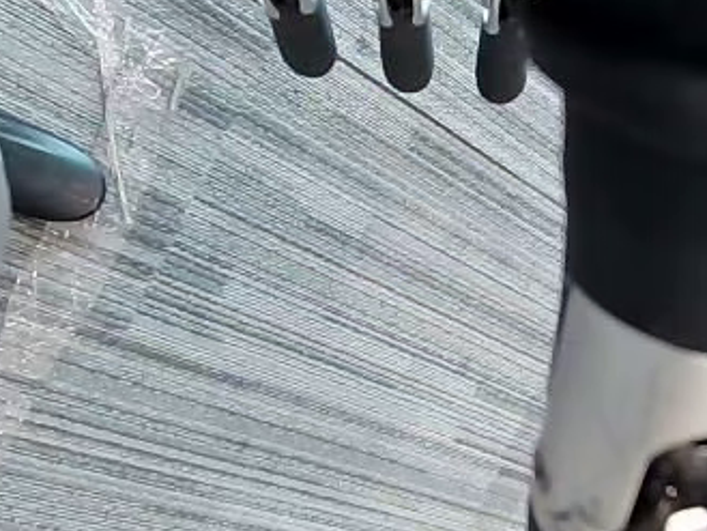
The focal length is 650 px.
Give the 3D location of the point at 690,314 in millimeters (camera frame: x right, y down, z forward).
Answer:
(32, 5, 58)

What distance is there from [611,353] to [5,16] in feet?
1.96

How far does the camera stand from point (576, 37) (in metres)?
0.05

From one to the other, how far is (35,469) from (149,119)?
0.32 m

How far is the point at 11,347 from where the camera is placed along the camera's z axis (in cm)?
59.2

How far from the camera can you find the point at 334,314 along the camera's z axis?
0.68 m

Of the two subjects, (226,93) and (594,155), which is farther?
(226,93)

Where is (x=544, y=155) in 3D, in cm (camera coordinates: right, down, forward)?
(22.3, -12.9, 73.3)

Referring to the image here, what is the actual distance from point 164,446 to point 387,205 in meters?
0.32

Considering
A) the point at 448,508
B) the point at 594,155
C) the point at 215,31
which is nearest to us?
the point at 594,155

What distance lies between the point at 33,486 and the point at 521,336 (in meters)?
0.51

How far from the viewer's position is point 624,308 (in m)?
0.06

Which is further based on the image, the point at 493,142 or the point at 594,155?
the point at 493,142

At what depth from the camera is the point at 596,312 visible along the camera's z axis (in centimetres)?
6.6

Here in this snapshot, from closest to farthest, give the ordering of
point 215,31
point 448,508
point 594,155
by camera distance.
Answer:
point 594,155 → point 215,31 → point 448,508

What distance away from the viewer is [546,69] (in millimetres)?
61

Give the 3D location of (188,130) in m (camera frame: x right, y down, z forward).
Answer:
(-0.145, -0.122, 0.606)

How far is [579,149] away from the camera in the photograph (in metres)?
0.06

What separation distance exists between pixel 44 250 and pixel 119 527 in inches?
10.36

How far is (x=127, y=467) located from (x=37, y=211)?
0.801ft

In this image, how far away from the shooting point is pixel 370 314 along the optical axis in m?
0.69

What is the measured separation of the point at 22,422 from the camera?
1.985ft
